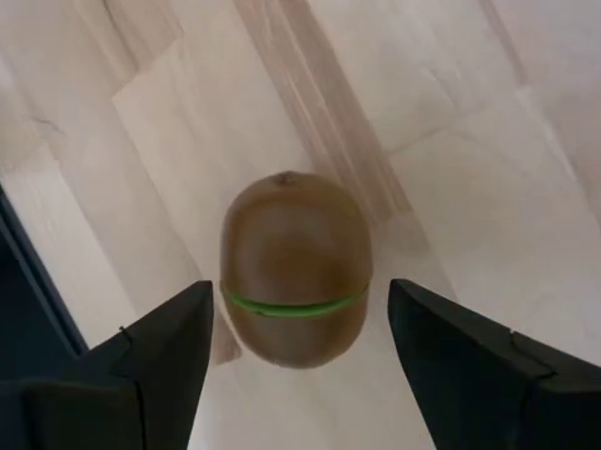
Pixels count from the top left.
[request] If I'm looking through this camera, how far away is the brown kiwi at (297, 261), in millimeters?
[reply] 116 millimeters
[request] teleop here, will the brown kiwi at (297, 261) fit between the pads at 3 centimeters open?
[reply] No
